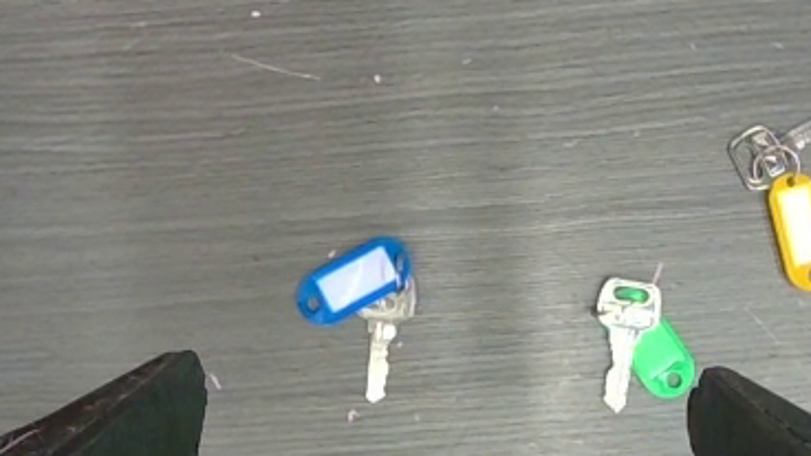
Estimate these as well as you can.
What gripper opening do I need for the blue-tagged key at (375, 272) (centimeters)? Around 2.2 centimeters, I'd say.
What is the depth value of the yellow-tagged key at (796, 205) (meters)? Looks like 0.345 meters.
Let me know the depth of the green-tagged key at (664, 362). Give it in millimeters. Close to 347 millimeters.
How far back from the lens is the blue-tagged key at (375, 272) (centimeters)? Looks like 34.2 centimeters.
